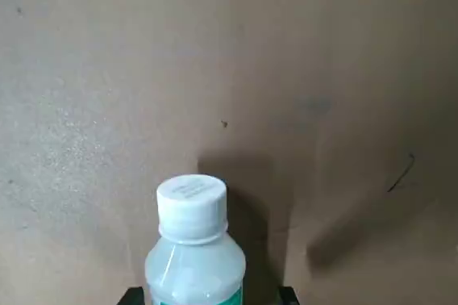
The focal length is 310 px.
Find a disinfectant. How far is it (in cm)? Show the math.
Position in the image: (195, 291)
Edges: (145, 276), (243, 276)
Apparent size = 243 - 145 = 98 px
True size ~ 4.3 cm
Distance from the camera = focal length * true size / apparent size = 310 * 4.3 / 98 = 13.6 cm
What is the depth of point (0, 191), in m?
0.163
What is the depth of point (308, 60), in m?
0.127
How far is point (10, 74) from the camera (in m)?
0.138
